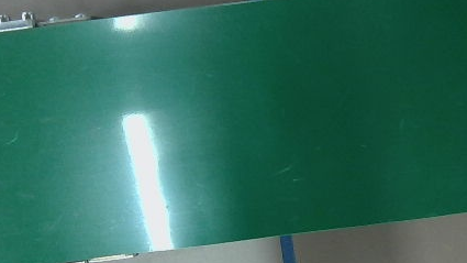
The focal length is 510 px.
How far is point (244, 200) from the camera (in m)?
0.332
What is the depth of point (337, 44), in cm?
31.6
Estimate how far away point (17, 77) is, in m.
0.311
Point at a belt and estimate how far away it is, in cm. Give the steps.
Location: (276, 119)
Opposite edges: (272, 0), (301, 232)
Size in the image = √((301 - 272)² + (232 - 0)²) = 234 px
True size ≈ 14.9 cm
Distance = focal length × true size / size in the image = 510 × 14.9 / 234 = 32.5 cm
